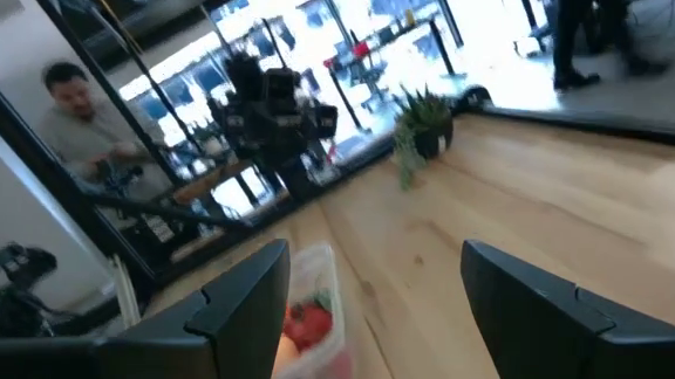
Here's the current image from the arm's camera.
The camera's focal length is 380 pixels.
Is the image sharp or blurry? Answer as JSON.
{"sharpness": "blurry"}
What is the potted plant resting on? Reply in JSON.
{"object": "potted plant", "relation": "on", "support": "wooden table"}
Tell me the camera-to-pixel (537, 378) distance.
7.3cm.
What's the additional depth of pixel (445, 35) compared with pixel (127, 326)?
376.1cm.
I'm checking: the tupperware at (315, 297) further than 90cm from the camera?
No.
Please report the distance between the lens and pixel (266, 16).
425.8cm.
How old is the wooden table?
The photo can't show how old the table is.
